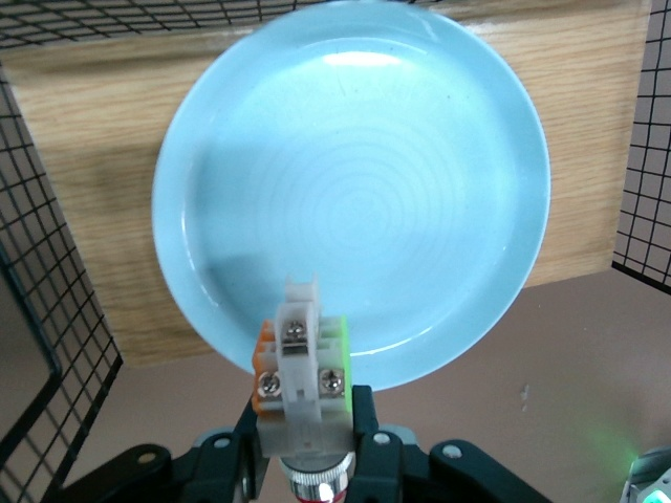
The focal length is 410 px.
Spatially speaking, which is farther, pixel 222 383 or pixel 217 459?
pixel 222 383

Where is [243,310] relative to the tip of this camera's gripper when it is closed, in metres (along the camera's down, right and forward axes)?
(-0.034, -0.038, 0.042)

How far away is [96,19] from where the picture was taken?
21.9 centimetres

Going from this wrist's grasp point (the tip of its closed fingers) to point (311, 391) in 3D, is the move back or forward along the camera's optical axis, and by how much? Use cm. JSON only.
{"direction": "back", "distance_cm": 4.5}

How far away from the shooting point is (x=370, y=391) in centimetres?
15.4

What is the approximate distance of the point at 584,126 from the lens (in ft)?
0.73

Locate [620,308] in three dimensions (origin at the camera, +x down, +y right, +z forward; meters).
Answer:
(0.064, 0.344, 0.493)

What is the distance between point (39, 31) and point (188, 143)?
0.435 feet

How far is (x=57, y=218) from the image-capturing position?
0.33m

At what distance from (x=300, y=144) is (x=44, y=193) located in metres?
0.26

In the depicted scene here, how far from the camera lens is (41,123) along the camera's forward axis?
0.17 meters

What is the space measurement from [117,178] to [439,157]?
15.3cm

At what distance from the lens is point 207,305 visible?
19.5 cm

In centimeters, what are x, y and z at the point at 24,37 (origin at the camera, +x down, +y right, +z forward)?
(-11.8, -16.9, 21.8)

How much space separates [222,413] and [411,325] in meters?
0.29

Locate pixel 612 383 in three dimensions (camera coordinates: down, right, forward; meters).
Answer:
(0.171, 0.368, 0.540)

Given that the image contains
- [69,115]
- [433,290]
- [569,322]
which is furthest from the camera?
[569,322]

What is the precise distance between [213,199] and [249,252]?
1.23 inches

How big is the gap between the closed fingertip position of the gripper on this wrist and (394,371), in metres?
0.08

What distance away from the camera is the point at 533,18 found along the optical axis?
19.5 cm

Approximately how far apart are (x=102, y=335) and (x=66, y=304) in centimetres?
4.2

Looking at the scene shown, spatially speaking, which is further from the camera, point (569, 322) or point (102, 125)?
point (569, 322)

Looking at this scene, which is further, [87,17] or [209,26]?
[87,17]

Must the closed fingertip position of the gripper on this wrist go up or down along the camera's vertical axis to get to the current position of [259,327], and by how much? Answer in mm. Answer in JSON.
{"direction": "up", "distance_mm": 25}

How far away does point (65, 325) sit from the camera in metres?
0.37

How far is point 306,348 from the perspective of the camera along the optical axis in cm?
11.7

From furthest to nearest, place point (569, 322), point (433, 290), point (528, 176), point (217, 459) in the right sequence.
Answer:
1. point (569, 322)
2. point (433, 290)
3. point (528, 176)
4. point (217, 459)
